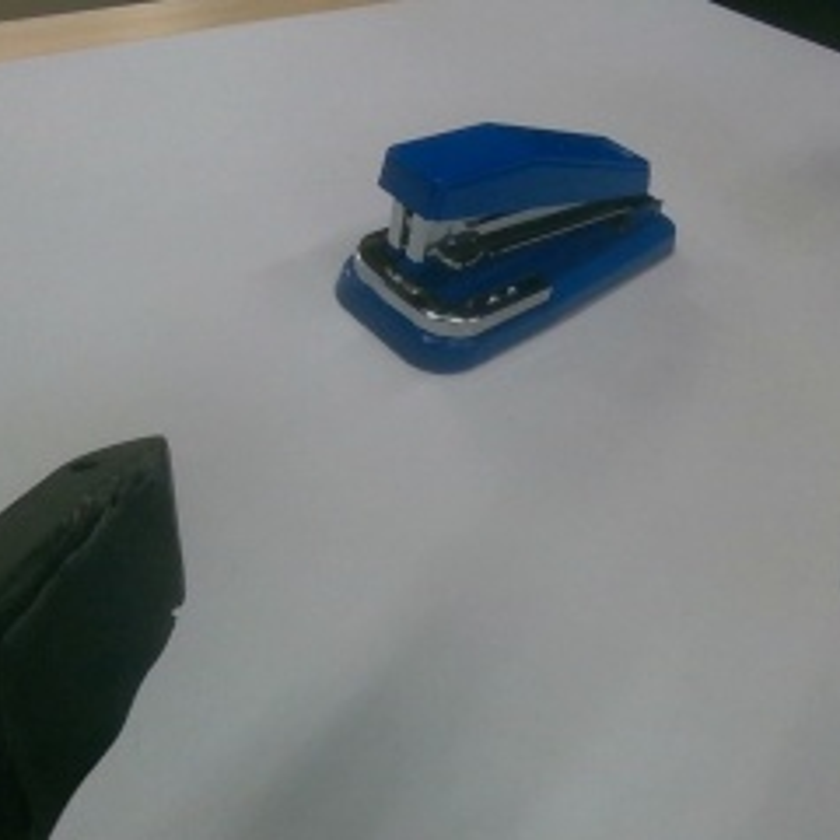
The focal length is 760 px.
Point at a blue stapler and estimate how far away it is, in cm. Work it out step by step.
Position in the image: (526, 218)
Edge pixels: (440, 133), (545, 327)
Size in pixels = √((545 − 440)² + (327 − 133)²) = 221 px
Real size ≈ 6.8 cm
Distance from the camera = focal length × real size ÷ size in pixels = 760 × 6.8 ÷ 221 = 23.4 cm
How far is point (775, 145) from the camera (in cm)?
39.3
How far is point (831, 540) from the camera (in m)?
0.20
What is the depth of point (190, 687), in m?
0.15
